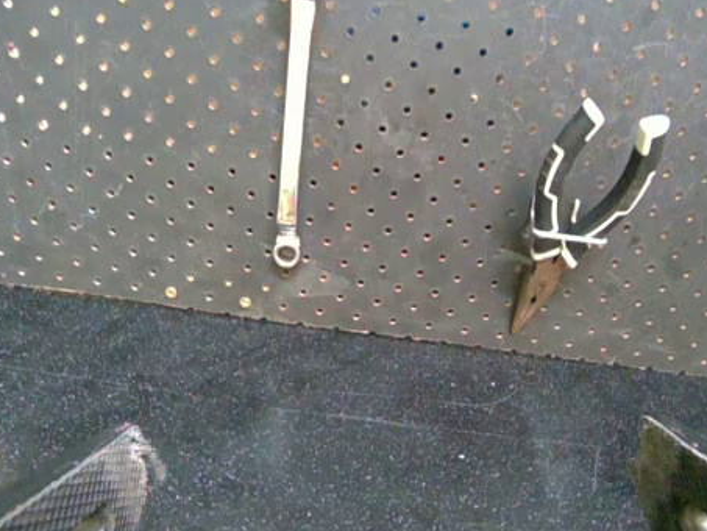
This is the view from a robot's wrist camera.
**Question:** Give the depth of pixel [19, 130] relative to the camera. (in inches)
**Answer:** 12.6 inches

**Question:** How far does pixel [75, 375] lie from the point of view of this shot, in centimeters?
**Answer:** 30.0 centimeters

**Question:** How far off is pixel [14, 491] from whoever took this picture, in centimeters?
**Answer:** 7.3 centimeters

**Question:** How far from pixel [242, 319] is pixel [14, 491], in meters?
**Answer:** 0.289 meters

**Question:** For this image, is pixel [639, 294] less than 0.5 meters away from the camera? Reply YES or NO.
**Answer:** YES

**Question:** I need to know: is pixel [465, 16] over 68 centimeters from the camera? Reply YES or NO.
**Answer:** NO

